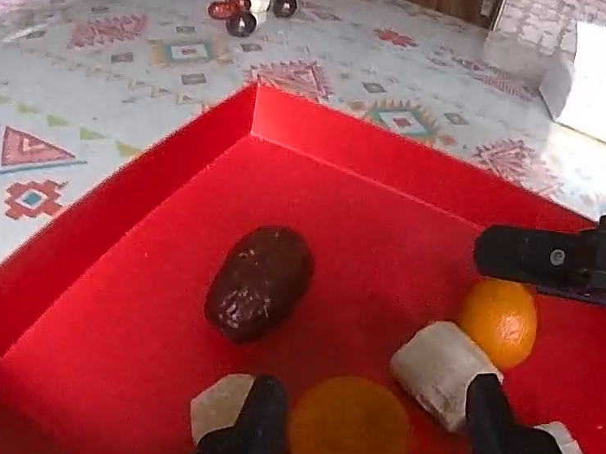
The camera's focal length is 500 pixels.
To get to the red tray at (69, 367) in this view, which way must the wrinkled brown date at (264, 275) slide, left or right?
left
To reach the red tray at (69, 367) in this image, which way should the wrinkled brown date at (264, 275) go vertically?
down
Is the wrinkled brown date at (264, 275) narrow enough for gripper fingers that max out at 2 cm?
no
